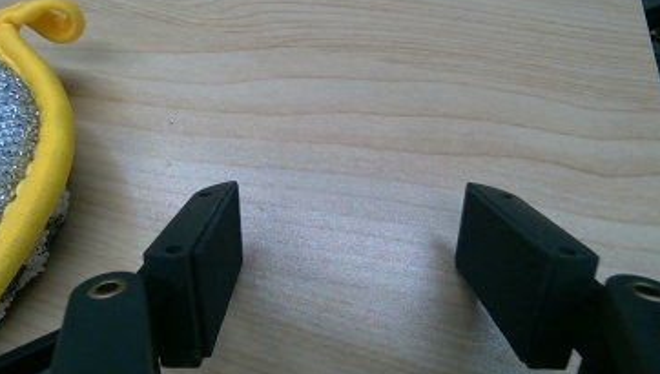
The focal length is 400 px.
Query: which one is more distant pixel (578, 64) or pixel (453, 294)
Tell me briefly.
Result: My answer is pixel (578, 64).
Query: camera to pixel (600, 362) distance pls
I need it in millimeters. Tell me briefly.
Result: It's roughly 61 millimetres from the lens.
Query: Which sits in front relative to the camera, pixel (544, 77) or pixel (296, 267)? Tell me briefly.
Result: Pixel (296, 267) is nearer.
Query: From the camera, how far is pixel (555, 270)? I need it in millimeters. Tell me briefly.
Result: 65 millimetres from the camera.
